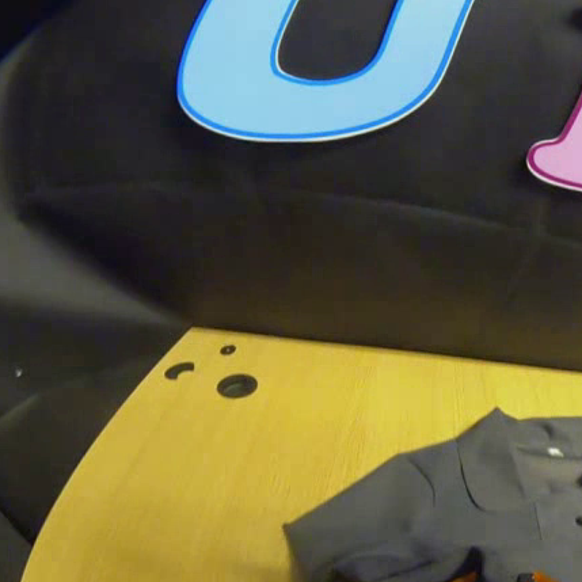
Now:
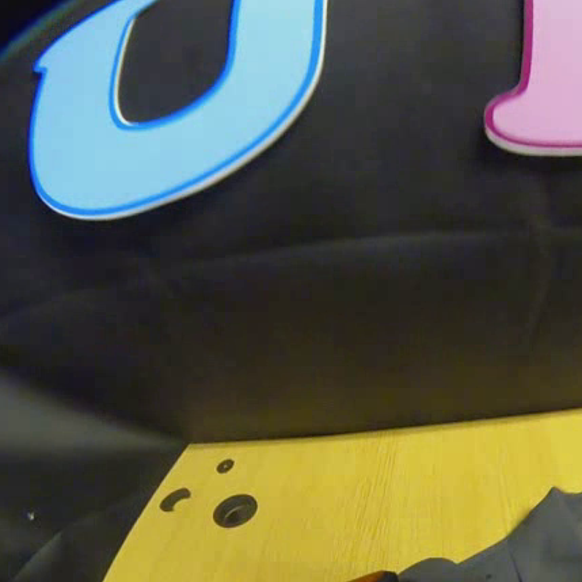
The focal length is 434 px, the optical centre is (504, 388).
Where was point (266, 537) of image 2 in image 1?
[262, 411]
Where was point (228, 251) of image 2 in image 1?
[315, 189]
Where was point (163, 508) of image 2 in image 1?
[167, 376]
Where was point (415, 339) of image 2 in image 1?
[422, 286]
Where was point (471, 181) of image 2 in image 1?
[505, 189]
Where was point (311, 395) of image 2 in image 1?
[326, 310]
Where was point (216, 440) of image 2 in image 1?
[218, 327]
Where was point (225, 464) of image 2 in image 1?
[228, 348]
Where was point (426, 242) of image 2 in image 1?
[458, 222]
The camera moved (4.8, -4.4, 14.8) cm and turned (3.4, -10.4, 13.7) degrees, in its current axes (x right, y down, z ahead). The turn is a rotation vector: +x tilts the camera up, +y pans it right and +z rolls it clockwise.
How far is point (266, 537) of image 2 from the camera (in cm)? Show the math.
Same point in image 1: (262, 411)
Lens distortion: too large to triangulate
Depth by eye ≈ 33.8 cm
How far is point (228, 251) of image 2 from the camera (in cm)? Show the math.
Same point in image 1: (315, 189)
Lens distortion: too large to triangulate
Depth by eye ≈ 28.3 cm
